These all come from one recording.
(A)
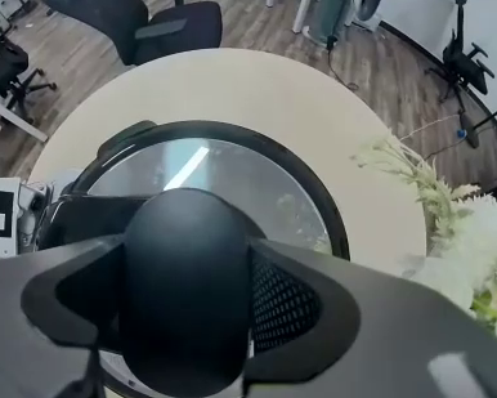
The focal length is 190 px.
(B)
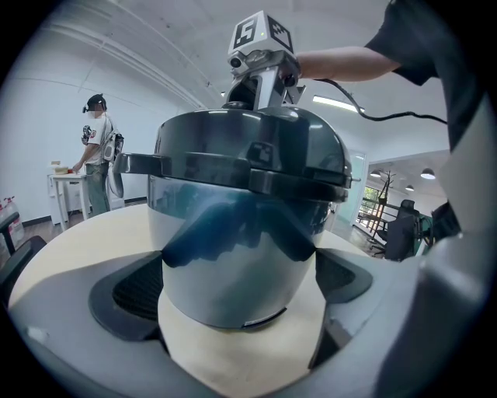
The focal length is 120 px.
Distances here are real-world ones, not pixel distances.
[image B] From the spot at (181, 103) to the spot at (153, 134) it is 54.4 in.
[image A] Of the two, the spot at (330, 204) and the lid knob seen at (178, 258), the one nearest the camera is the lid knob seen at (178, 258).
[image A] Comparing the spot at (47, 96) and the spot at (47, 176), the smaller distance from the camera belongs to the spot at (47, 176).
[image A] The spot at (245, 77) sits 17.1 in from the camera.
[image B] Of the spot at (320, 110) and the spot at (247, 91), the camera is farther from the spot at (320, 110).
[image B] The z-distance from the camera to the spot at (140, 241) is 9.3 in.
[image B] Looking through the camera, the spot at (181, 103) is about 104.2 in away.
